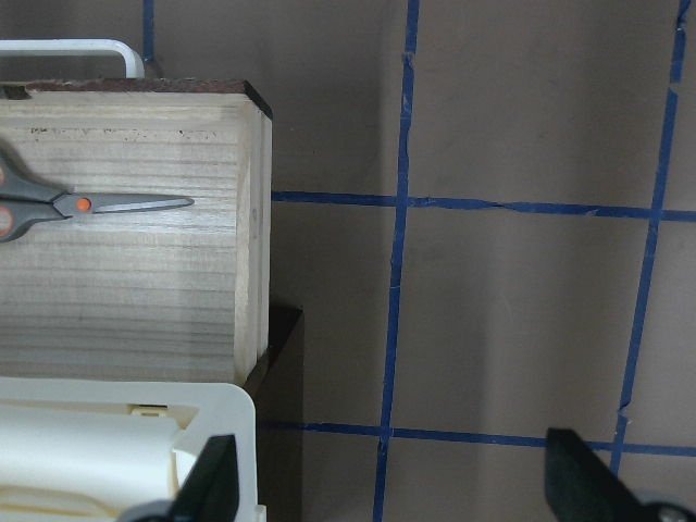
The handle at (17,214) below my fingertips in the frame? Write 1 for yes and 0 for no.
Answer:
0.
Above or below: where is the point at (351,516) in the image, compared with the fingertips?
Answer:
The point at (351,516) appears below the fingertips in the image.
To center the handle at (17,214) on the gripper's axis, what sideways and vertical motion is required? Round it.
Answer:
To line the gripper up with the handle at (17,214) in its own frame, it should move 26 centimetres to the left and 7 centimetres up.
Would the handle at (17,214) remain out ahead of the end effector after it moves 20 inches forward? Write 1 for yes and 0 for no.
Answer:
0
